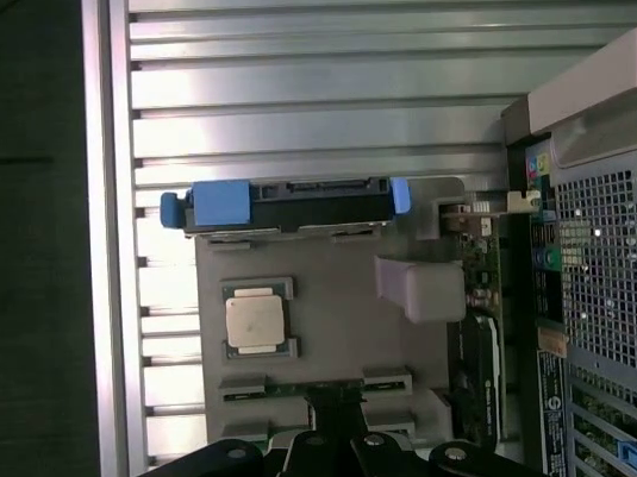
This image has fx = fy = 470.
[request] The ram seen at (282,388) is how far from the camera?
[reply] Around 362 mm
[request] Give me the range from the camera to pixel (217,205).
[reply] Around 218 mm
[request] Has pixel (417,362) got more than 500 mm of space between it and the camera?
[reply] No
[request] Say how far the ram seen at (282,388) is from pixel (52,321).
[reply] Around 1051 mm
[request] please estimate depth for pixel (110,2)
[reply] Around 376 mm
